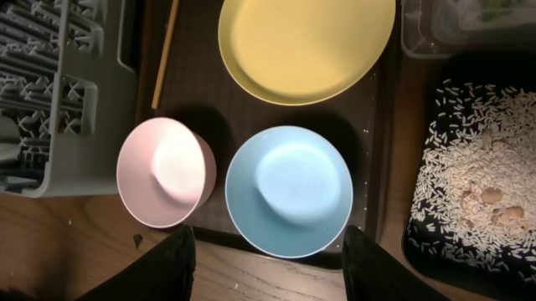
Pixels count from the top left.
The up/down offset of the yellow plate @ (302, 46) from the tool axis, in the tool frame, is 5.1 cm up.
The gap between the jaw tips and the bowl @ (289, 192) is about 19.9 cm.
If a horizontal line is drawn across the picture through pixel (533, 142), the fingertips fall below it.
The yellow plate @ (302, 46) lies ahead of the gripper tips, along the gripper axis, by 24.6 cm.
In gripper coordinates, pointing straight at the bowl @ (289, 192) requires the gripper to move down.
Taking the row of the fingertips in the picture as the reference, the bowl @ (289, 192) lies above it.
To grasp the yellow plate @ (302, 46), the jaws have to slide right.
